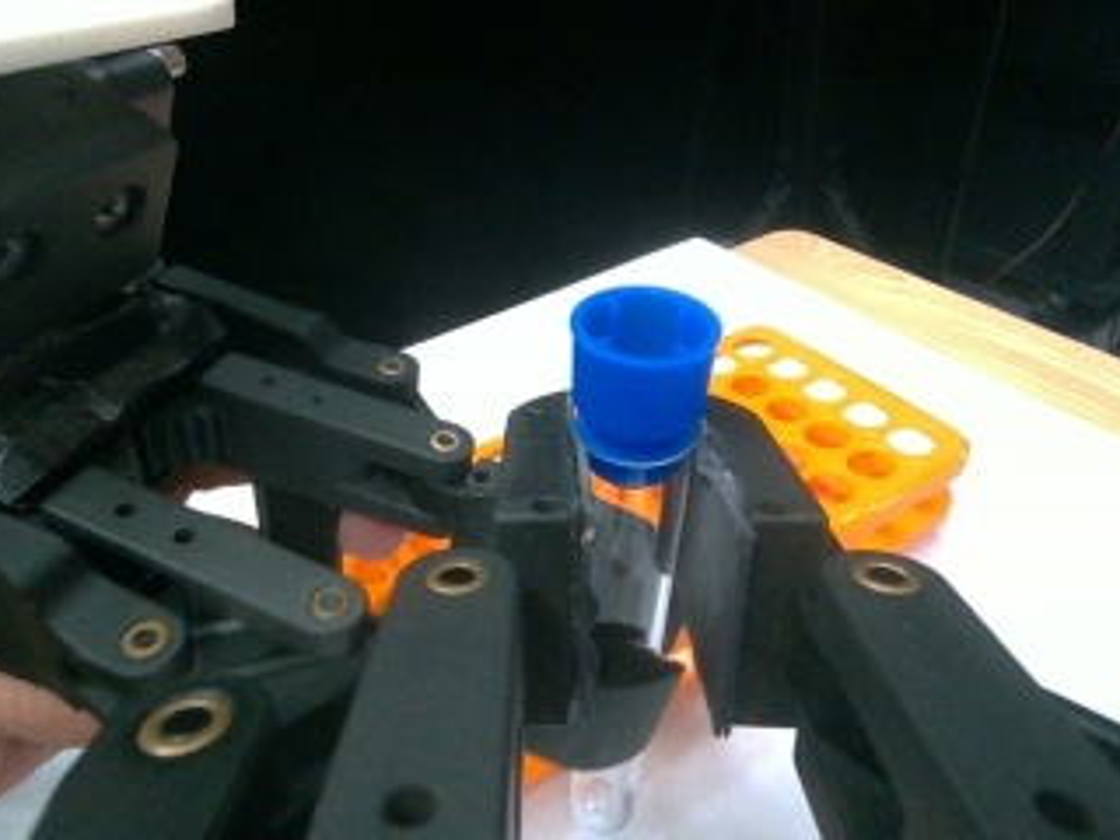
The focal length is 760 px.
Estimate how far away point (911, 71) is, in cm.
128.8
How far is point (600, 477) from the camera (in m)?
0.079
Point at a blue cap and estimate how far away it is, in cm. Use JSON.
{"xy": [649, 330], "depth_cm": 7.3}
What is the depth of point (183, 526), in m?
0.106
